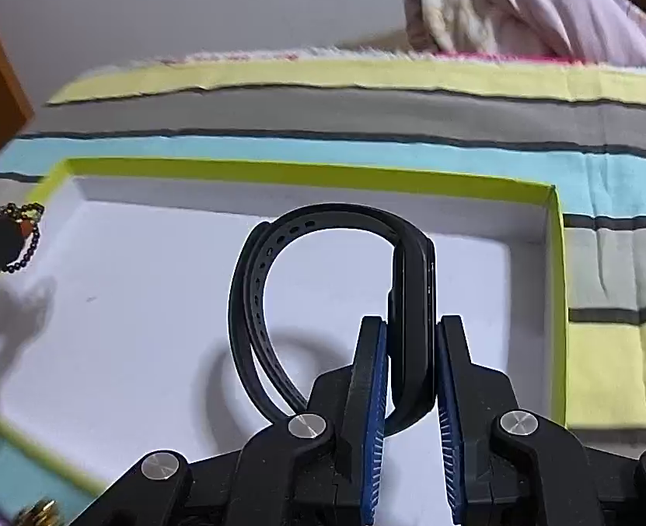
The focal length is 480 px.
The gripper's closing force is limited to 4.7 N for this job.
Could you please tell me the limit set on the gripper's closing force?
The gripper's closing force is limited to 4.7 N.

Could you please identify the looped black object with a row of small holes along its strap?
A fitness band

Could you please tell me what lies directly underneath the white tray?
A striped cloth

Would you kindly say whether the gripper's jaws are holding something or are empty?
Holding something

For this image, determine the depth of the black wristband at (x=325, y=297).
0.202 meters

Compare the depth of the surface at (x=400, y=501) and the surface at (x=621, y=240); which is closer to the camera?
the surface at (x=400, y=501)

